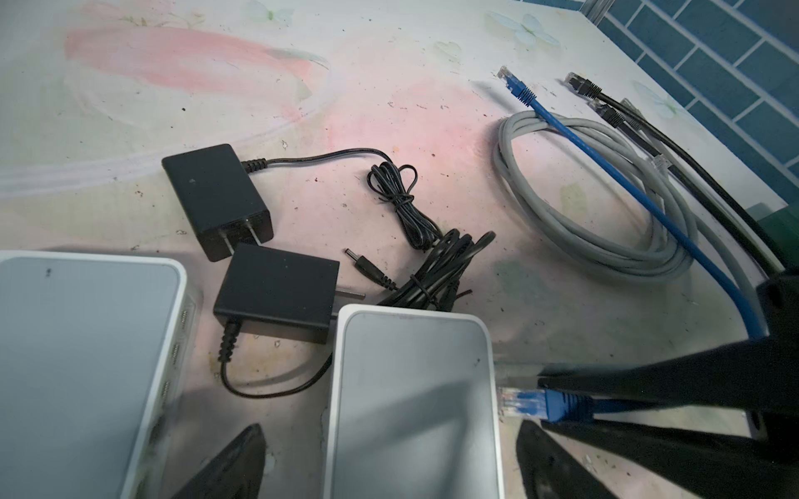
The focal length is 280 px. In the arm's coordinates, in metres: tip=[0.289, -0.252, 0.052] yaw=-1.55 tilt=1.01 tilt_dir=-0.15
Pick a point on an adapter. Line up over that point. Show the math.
Adapter: at (223, 205)
Where the gripper would land: (376, 436)
Offset right in the image ≈ -0.078 m
Offset up in the image ≈ 0.095 m
Image right, in the arm's axes = (cos(yaw), sin(yaw)) = (cos(-1.55), sin(-1.55)) = (0.021, -1.000)
Image up, in the arm's axes = (-sin(yaw), cos(yaw)) = (1.000, 0.021)
Move = offset right * image right + offset up * image up = -0.078 * (0.021, -1.000) + 0.095 * (1.000, 0.021) = (0.093, 0.080) m
New position = tip + move = (0.289, -0.252) + (0.093, 0.080) = (0.382, -0.172) m
Length of the move = sqrt(0.093^2 + 0.080^2) = 0.123 m
Lined up before moving (within 0.02 m)? 0.123 >= 0.02, so no
